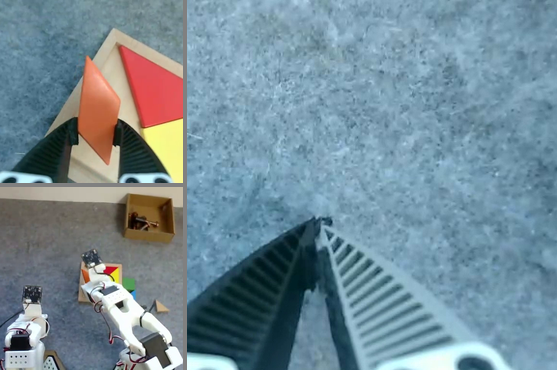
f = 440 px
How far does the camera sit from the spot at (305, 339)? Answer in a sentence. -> Its depth is about 129 mm.
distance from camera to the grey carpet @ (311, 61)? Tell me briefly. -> 136 mm from the camera.
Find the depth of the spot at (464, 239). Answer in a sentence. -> The spot at (464, 239) sits about 133 mm away.
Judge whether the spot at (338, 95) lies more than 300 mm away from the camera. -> No.
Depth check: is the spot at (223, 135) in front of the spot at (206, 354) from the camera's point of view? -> No.
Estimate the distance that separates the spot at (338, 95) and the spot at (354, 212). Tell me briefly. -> roughly 37 mm
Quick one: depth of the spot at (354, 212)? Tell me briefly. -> About 133 mm from the camera.
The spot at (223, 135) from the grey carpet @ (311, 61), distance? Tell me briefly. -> ~36 mm
